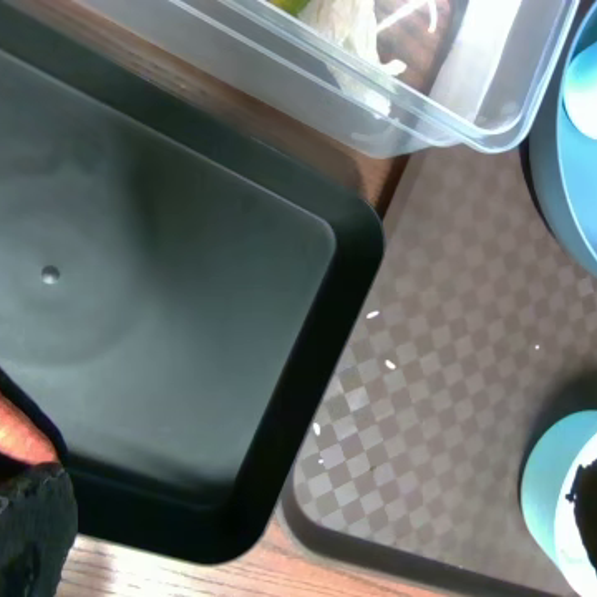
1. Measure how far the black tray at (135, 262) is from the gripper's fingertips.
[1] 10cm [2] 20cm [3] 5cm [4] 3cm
[2] 20cm
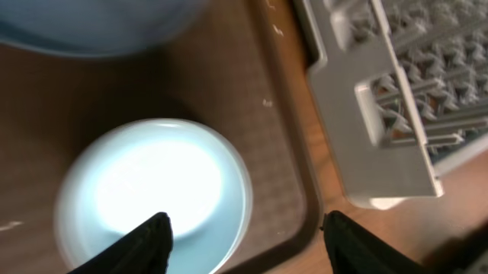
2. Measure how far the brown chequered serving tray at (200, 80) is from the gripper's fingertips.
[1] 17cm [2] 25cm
[1] 17cm
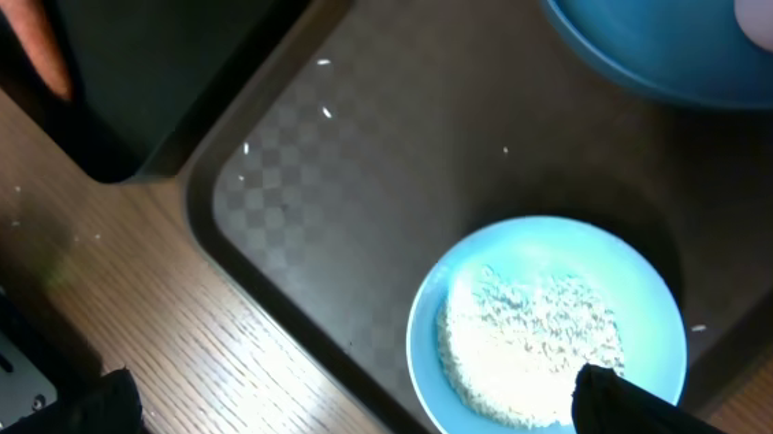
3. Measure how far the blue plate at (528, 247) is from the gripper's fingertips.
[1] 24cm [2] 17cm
[2] 17cm
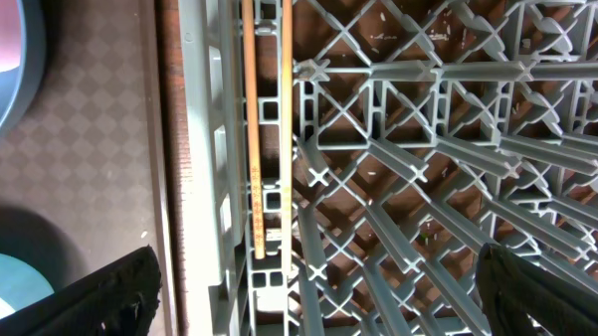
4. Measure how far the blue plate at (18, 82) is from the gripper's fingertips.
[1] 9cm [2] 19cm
[2] 19cm
